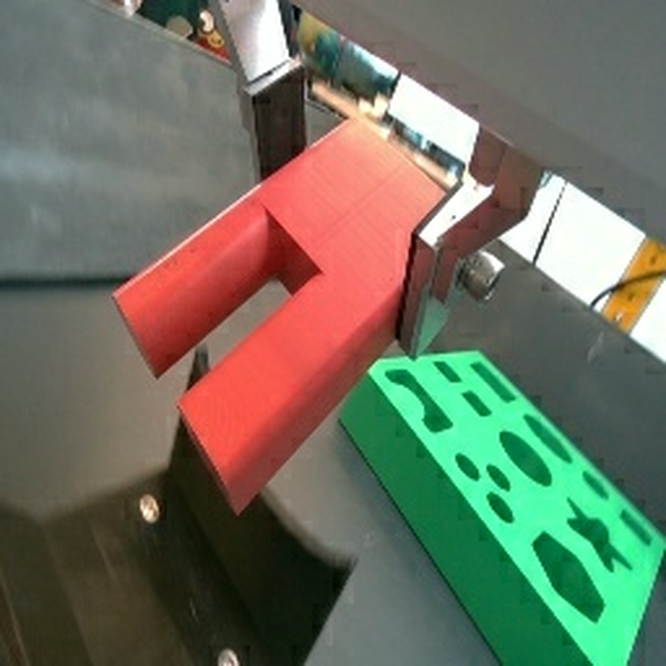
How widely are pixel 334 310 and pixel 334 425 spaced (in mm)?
254

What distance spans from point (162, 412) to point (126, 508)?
73mm

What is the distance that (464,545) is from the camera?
287 millimetres

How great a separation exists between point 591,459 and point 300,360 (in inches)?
19.61

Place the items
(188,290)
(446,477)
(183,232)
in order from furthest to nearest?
1. (183,232)
2. (446,477)
3. (188,290)

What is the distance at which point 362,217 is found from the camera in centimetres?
13.9

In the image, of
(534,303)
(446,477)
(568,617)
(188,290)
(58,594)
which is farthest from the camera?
(534,303)

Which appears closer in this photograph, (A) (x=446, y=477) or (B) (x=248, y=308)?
(A) (x=446, y=477)

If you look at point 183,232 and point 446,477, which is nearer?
point 446,477

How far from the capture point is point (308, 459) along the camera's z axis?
0.322 meters

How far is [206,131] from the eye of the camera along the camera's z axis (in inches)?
18.29

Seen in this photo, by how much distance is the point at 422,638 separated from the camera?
0.840 feet

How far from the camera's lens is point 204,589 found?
209 millimetres

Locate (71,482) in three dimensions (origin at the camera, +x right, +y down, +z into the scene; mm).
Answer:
(-141, 63, 223)

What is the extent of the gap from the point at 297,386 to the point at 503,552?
0.223 metres

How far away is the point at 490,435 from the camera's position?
0.370 m

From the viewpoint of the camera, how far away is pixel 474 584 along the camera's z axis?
0.282m

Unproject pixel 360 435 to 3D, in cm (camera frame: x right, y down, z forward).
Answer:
(3.1, 6.8, 35.7)

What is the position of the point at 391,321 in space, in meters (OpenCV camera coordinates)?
(0.021, -0.003, 0.130)

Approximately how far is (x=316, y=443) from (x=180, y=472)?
127 mm

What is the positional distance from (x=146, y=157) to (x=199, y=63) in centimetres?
12.9

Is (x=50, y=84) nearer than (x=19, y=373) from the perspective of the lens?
No

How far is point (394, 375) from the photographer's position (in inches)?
14.92
